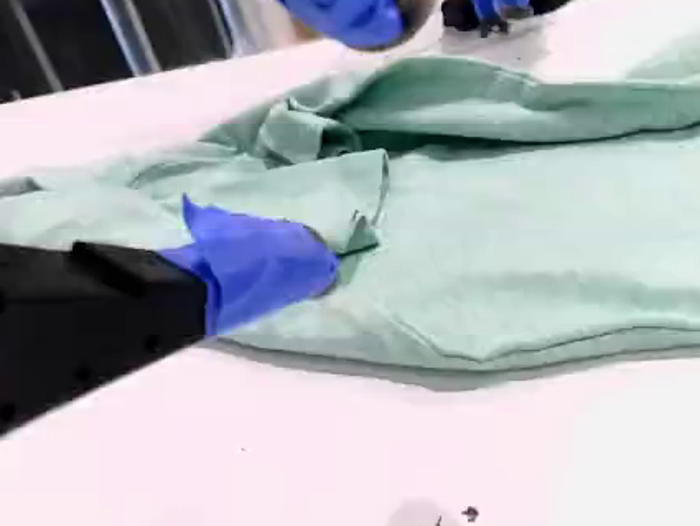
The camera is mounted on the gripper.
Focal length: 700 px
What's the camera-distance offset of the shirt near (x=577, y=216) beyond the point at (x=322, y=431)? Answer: My estimate is 0.055 m.
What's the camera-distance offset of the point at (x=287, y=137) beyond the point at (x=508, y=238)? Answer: My estimate is 0.115 m.
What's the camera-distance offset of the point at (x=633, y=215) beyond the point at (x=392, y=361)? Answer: My estimate is 0.029 m.
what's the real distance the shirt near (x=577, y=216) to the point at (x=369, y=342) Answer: I get 0.086 m.
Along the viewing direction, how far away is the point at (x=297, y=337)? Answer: Close to 0.197 m.
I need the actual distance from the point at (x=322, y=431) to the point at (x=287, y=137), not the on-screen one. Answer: Around 0.204 m, point to point.
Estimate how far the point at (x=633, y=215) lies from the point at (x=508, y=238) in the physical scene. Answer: ~0.038 m
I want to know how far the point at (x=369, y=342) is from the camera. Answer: Roughly 0.185 m.
